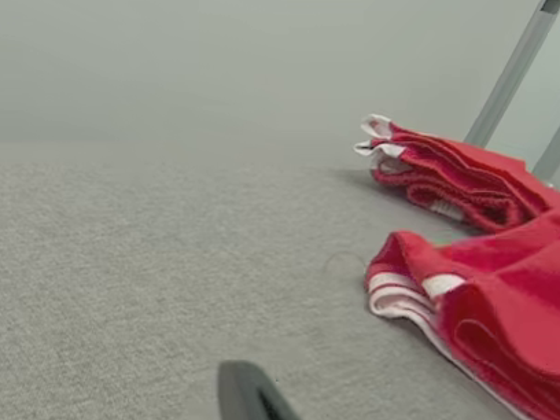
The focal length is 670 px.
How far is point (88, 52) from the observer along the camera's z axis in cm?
71.9

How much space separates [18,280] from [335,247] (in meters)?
0.17

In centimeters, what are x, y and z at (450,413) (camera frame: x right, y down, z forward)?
(5.9, 7.2, 24.9)

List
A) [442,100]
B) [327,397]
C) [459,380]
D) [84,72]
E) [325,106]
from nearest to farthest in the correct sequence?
[327,397], [459,380], [84,72], [325,106], [442,100]

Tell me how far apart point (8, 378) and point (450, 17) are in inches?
40.35

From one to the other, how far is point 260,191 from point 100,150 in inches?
3.69

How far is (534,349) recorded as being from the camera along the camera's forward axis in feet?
0.87

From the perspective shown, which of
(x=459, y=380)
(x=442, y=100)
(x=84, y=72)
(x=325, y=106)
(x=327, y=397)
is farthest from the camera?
(x=442, y=100)

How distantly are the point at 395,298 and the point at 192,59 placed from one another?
582 mm

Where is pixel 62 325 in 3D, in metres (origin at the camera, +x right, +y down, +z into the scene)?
(-0.069, 0.036, 0.209)

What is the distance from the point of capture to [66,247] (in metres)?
0.26

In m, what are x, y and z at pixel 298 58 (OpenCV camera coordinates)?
(0.017, -0.190, 0.938)

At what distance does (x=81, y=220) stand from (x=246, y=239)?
7.9 cm

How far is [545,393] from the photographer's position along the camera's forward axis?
0.855 feet

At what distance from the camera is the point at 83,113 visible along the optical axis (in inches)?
29.46

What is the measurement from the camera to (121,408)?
185 millimetres

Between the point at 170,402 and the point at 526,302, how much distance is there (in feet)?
0.52

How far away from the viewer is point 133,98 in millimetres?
788

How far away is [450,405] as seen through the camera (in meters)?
0.25

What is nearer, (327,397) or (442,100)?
(327,397)

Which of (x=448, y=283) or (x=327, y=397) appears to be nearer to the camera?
(x=327, y=397)

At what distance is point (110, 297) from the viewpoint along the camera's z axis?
23.5 cm

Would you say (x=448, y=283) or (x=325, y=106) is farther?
(x=325, y=106)
